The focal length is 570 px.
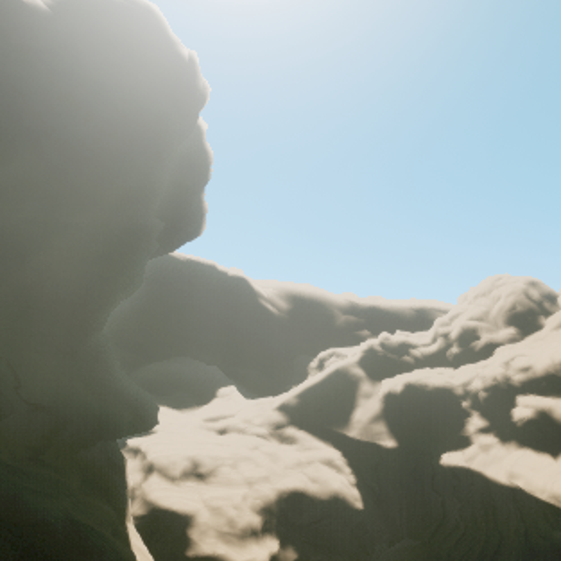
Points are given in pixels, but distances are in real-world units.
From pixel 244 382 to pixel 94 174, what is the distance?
41425mm

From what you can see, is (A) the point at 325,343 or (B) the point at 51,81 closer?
(B) the point at 51,81

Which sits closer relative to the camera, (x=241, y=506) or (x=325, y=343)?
(x=241, y=506)

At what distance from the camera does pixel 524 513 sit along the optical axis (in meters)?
27.7

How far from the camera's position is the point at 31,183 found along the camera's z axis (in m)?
20.4

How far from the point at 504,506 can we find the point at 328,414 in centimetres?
1559

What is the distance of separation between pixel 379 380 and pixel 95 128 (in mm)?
29080

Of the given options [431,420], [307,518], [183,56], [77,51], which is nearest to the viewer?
[77,51]

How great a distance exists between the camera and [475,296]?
4897cm

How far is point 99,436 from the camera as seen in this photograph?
62.8 feet

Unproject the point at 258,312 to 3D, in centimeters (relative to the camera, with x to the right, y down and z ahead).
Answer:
(-229, 402, 6553)

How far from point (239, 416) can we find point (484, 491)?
18257mm

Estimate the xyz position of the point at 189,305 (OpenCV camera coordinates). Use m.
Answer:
(-9.64, 3.09, 62.63)

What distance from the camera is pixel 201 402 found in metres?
45.8

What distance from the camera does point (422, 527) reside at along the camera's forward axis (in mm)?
34258

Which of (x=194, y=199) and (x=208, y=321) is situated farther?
(x=208, y=321)

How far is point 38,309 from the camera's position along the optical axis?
2057 centimetres

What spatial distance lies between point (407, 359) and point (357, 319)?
2983 cm

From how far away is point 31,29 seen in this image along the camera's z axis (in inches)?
906

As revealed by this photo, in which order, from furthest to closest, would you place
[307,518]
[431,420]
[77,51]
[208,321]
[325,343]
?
[325,343], [208,321], [431,420], [307,518], [77,51]

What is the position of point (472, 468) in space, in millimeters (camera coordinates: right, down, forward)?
(11078, 10848, 31067)

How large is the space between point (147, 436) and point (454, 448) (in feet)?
63.2

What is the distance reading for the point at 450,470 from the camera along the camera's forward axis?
106ft
